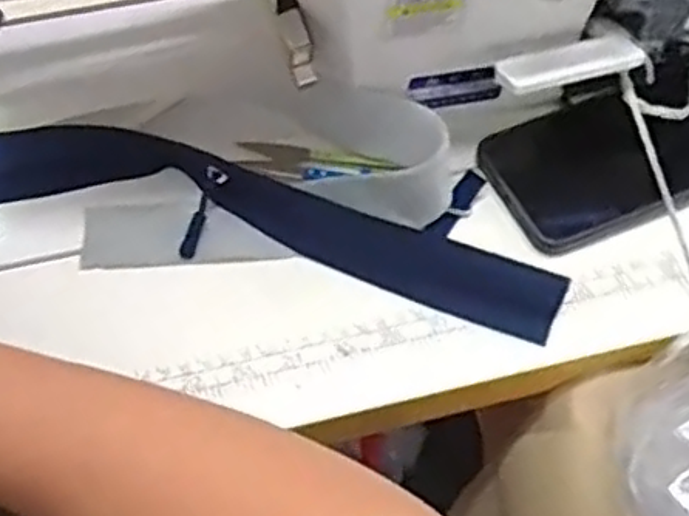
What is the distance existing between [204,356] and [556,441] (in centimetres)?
18.8

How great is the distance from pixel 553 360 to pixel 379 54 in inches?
7.10

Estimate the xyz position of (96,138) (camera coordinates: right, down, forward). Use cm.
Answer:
(-13.6, -6.5, 48.3)

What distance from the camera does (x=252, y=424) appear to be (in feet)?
1.151

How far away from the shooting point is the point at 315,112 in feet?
1.669

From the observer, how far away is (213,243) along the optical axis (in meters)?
0.476

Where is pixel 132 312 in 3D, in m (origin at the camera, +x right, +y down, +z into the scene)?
(-0.108, 0.028, 0.452)

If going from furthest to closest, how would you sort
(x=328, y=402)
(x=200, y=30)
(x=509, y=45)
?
(x=200, y=30), (x=509, y=45), (x=328, y=402)

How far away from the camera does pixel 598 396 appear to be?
47.5 centimetres

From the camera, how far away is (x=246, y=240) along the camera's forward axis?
1.578ft

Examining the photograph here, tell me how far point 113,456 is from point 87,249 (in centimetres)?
16.7

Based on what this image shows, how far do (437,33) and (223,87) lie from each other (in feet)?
0.418

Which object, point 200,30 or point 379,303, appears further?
point 200,30

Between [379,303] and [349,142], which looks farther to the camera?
[349,142]

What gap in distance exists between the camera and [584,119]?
0.595 metres

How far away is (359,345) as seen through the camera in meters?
0.456

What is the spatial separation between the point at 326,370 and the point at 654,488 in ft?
0.511

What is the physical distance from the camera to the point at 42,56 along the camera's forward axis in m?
0.543

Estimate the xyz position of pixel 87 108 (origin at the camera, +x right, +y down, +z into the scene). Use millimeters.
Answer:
(-151, -88, 519)

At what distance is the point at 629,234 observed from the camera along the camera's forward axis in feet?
1.639

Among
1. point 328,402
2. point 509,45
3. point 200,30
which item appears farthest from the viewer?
point 200,30

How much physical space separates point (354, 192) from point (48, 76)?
21.0cm

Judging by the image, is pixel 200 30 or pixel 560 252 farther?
pixel 200 30
